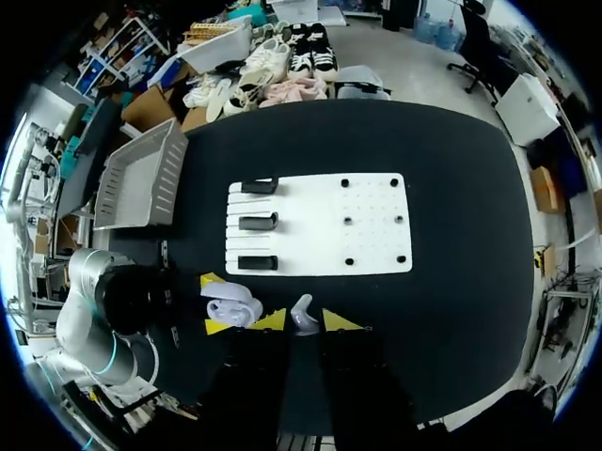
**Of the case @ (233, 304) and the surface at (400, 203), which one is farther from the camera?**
surface at (400, 203)

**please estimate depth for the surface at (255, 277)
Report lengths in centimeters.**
31.2

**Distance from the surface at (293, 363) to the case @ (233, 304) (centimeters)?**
20.5

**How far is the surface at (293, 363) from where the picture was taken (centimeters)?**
28.6

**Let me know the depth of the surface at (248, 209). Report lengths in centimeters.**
32.1

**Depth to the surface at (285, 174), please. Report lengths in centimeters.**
32.7

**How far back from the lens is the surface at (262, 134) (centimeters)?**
34.7

